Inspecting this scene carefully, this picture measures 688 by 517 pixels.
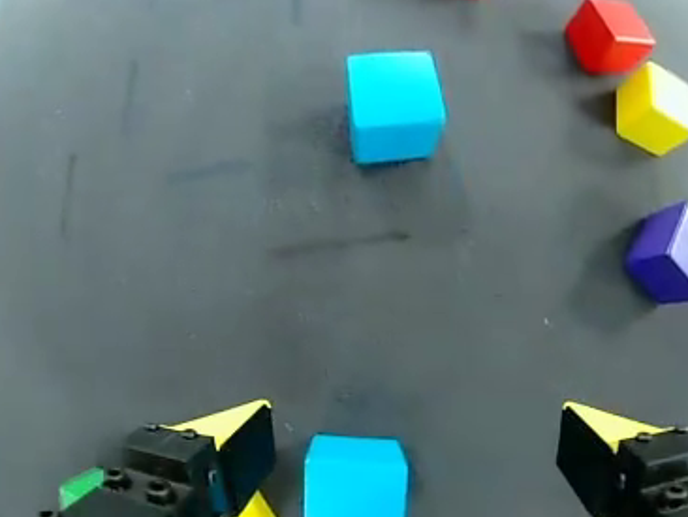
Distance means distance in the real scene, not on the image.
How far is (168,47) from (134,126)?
0.149 feet

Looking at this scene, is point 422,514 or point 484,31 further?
point 484,31

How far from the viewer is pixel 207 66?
16.2cm

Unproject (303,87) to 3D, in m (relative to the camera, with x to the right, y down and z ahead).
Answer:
(-0.019, -0.072, 0.157)

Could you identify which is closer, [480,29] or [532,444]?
[532,444]

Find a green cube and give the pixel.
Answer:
(83,485)

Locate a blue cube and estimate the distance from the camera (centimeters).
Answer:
(354, 489), 10.3 centimeters

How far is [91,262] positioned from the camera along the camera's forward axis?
0.486ft

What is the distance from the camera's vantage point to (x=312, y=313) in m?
0.14

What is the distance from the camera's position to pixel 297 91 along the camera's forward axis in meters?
0.16

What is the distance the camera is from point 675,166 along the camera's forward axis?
0.481ft

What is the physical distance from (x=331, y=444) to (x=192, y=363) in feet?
0.20

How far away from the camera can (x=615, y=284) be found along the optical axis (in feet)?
0.45

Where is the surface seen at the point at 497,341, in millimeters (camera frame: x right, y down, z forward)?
(56, 31, 137)

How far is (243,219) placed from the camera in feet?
0.49

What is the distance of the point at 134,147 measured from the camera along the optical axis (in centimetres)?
15.6

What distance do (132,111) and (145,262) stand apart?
7.4 cm

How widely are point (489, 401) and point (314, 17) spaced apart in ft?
0.61
